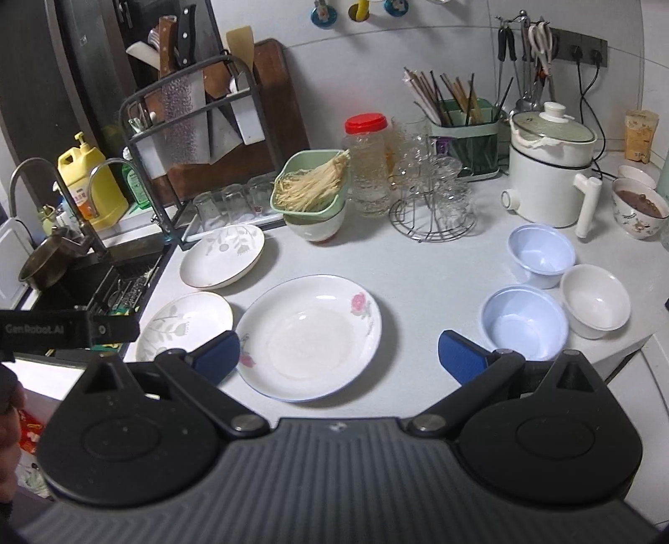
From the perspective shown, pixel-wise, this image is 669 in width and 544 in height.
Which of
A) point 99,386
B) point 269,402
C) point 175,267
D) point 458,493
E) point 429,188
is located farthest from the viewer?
point 175,267

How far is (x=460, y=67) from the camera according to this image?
1.864 ft

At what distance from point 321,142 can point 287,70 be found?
0.616 feet

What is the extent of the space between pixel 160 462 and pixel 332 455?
0.102ft

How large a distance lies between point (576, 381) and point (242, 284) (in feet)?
1.694

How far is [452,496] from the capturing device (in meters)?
0.035

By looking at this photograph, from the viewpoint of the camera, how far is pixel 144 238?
76.3 cm

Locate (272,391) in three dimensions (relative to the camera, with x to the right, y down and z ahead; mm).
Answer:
(-77, 157, 331)

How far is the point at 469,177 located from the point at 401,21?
377 mm

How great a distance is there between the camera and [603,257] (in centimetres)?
39.1

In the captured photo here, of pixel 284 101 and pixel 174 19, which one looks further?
pixel 284 101

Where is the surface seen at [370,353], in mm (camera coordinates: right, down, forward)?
(36, 111, 342)

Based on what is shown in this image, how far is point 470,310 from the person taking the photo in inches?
15.49

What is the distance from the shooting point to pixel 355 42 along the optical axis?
541 mm

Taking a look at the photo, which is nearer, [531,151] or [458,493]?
[458,493]

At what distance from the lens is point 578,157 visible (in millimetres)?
371

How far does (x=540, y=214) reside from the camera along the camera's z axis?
1.541 ft

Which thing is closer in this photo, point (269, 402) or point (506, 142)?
point (269, 402)

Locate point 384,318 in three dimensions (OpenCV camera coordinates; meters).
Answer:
(0.063, 0.084, 0.415)

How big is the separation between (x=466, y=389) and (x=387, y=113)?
0.682 metres

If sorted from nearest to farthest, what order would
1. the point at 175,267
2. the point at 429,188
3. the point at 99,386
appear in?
the point at 99,386 < the point at 429,188 < the point at 175,267

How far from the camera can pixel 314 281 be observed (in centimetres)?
44.7

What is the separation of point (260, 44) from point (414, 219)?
483 mm
